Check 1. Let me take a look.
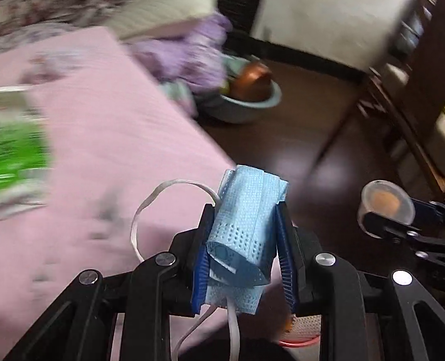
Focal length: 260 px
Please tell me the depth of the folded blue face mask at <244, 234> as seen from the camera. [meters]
0.097 meters
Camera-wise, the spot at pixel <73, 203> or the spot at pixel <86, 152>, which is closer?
The spot at pixel <73, 203>
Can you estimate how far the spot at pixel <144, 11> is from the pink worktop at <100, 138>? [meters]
0.493 meters
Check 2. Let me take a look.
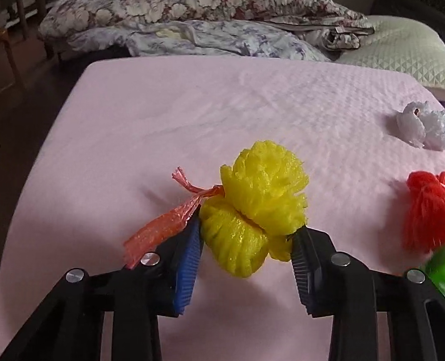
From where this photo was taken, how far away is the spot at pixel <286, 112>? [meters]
0.216 meters
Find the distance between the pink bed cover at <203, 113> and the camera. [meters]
0.211 meters
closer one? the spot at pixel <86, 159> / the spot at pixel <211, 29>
The spot at pixel <86, 159>
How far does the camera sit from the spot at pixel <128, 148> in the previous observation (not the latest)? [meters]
0.218 meters
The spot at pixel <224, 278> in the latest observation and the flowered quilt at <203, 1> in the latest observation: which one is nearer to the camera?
The spot at pixel <224, 278> in the latest observation
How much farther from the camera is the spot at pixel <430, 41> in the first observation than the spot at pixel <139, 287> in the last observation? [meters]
0.352 meters
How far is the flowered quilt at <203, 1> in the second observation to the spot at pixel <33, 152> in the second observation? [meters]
0.939 meters
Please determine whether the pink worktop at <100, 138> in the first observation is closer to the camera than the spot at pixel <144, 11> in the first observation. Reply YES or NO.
YES
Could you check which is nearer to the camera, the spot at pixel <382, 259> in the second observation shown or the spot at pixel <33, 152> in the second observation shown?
The spot at pixel <382, 259> in the second observation shown
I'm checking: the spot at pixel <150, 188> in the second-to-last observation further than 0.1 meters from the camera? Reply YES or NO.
YES
